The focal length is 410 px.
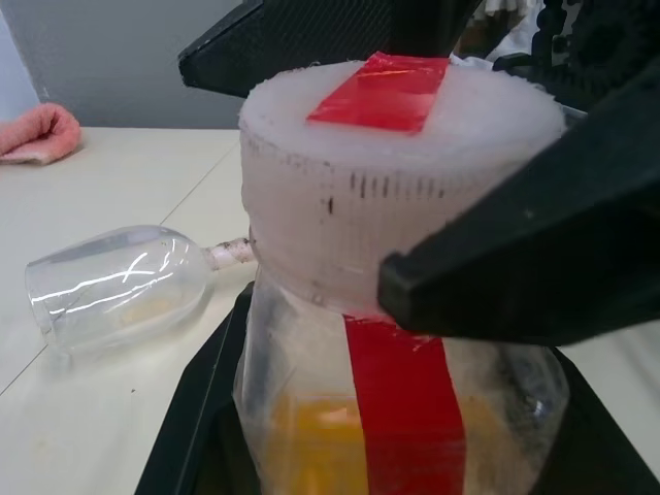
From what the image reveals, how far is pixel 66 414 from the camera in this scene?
0.23 m

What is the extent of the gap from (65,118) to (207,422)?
71.8cm

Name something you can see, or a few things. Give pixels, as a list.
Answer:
- wine glass (113, 285)

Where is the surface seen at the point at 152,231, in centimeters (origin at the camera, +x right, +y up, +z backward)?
(-10.9, 1.3, -24.9)

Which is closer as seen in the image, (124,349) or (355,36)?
(355,36)

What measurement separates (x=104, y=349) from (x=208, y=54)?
239 mm

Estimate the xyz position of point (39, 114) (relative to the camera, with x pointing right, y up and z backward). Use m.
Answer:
(-0.433, 0.206, -0.603)

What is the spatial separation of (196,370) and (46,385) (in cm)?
23.7

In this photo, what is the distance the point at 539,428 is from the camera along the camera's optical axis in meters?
0.06

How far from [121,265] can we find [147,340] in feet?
0.21

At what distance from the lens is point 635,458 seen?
0.189 ft

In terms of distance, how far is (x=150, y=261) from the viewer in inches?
9.29

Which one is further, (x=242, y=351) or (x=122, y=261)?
(x=122, y=261)

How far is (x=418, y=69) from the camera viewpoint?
7.6 centimetres

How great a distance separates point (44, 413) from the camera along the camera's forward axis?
226 mm

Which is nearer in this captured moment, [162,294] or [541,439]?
[541,439]

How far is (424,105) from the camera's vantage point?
0.06m

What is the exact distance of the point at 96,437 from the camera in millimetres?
213
